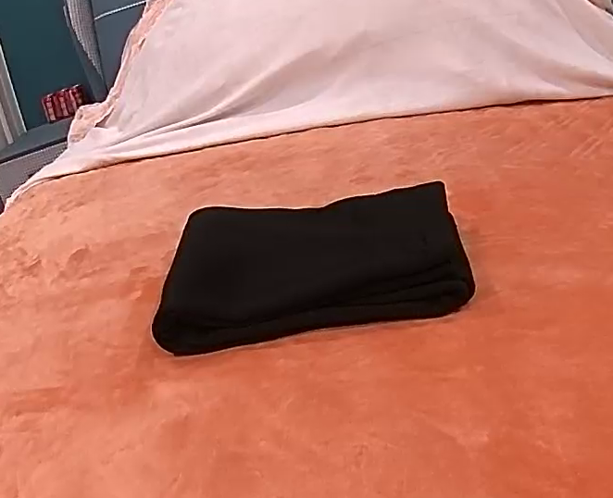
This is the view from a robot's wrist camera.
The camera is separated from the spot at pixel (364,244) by 54.1 centimetres.
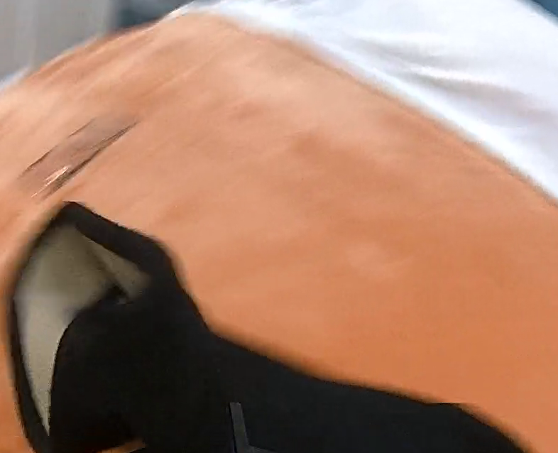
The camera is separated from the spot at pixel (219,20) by 95.9 centimetres.
